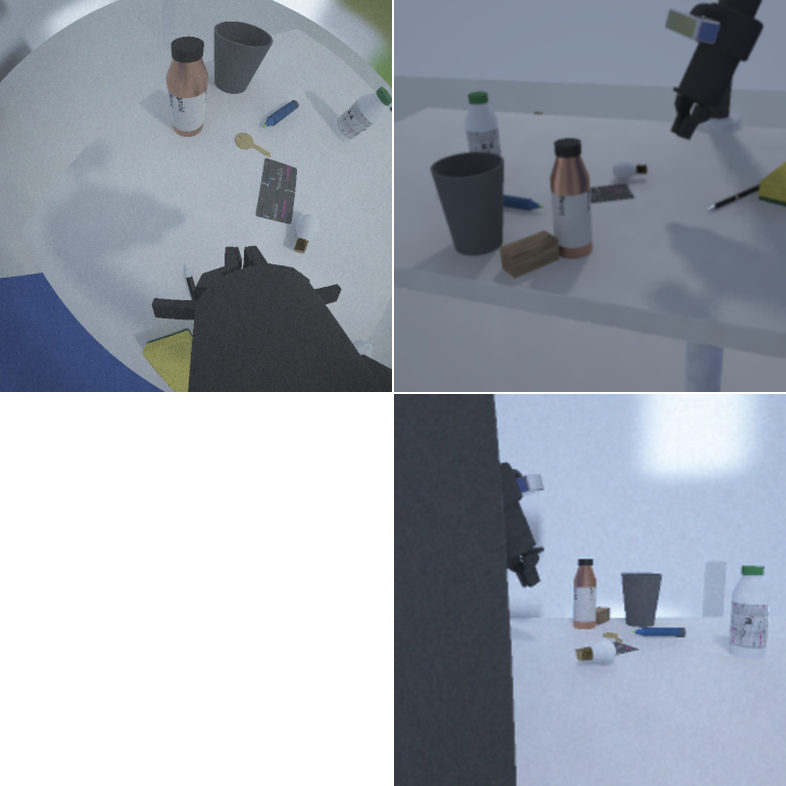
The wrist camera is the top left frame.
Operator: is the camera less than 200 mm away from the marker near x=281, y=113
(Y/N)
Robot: N.
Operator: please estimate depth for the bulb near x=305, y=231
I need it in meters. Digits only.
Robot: 0.199
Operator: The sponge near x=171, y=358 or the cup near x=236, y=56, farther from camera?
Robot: cup
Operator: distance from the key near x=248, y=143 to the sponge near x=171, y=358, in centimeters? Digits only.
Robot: 30.1
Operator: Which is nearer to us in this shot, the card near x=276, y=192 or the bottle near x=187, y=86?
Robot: bottle
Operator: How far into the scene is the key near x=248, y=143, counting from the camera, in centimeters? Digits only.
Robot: 25.1
